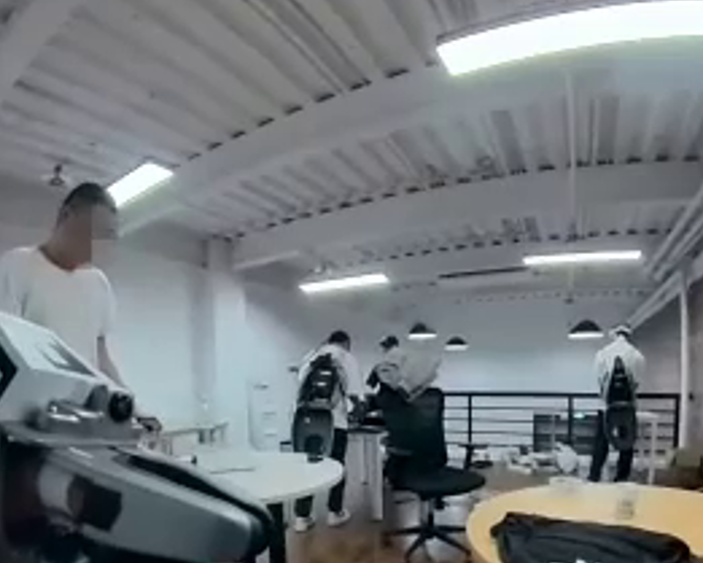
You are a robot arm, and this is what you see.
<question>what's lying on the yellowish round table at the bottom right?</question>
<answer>A black bag or piece of dark fabric is lying on it.</answer>
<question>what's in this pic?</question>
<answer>An office or workshop space with several people, a few of them wearing backpack-like gear, plus tables, an office chair and ceiling lights, with part of a grey and black device close up at the left.</answer>
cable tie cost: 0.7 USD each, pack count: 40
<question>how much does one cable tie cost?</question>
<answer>One cable tie costs 0.7 USD.</answer>
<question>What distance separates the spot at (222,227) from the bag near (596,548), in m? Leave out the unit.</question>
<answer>4.98</answer>
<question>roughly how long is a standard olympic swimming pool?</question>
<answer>50 metres</answer>
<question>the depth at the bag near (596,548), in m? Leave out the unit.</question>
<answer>0.58</answer>
